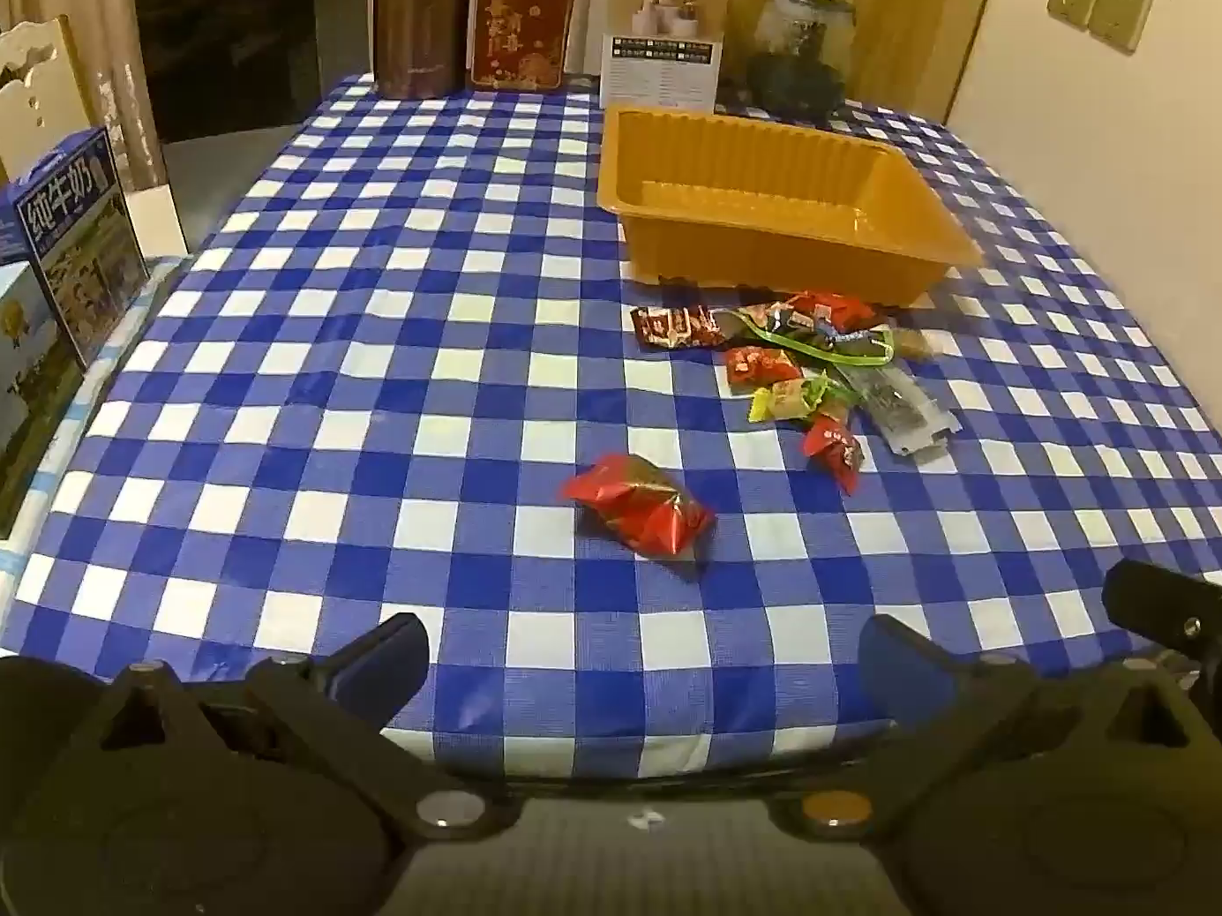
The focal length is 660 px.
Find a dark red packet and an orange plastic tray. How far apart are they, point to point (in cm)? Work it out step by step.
Dark red packet: at (634, 496), depth ≈ 28.3 cm
Orange plastic tray: at (708, 217), depth ≈ 38.9 cm
Offset in the image plane ≈ 17.1 cm
Depth offset = 38.9 − 28.3 = 10.6 cm
Total distance = √(offset in the image plane² + depth offset²) = √(17.1² + 10.6²) = 20.1 cm
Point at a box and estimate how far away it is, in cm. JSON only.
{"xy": [669, 3], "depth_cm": 57.9}
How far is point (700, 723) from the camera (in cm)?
24.5
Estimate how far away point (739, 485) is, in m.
0.331
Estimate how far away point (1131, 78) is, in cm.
47.0
